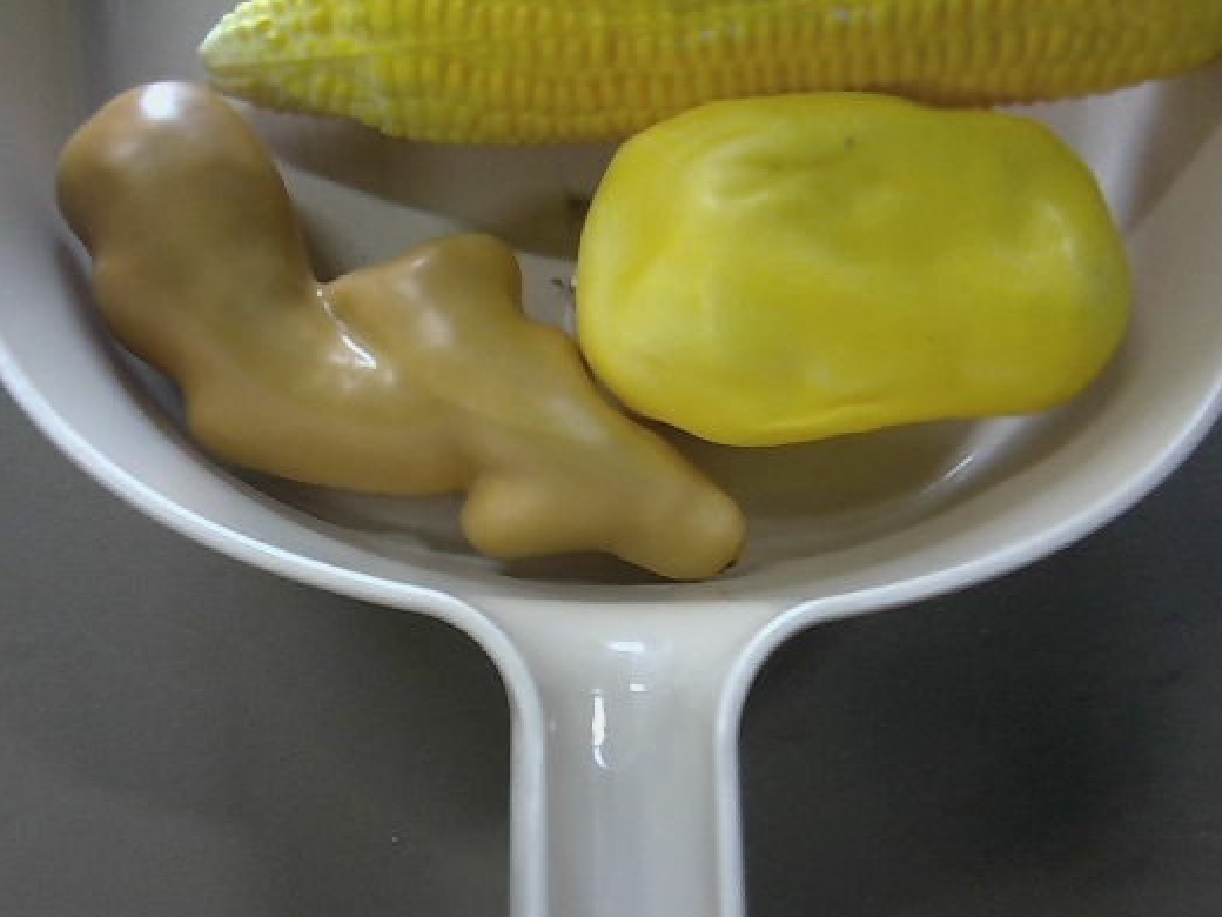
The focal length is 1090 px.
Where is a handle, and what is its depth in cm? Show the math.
Pixel: (628, 913)
Edges: (512, 852), (737, 855)
Apparent span = sqrt((737 - 512)**2 + (855 - 852)**2) = 225 px
Real span ~ 2.8 cm
Depth = focal length * real span / apparent span = 1090 * 2.8 / 225 = 13.6 cm
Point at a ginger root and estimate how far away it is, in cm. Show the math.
Pixel: (393, 379)
Edges: (57, 192), (738, 549)
Apparent span = sqrt((738 - 57)**2 + (549 - 192)**2) = 769 px
Real span ~ 13.1 cm
Depth = focal length * real span / apparent span = 1090 * 13.1 / 769 = 18.6 cm
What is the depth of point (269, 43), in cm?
19.1
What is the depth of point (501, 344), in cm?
18.2
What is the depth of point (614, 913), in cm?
13.1
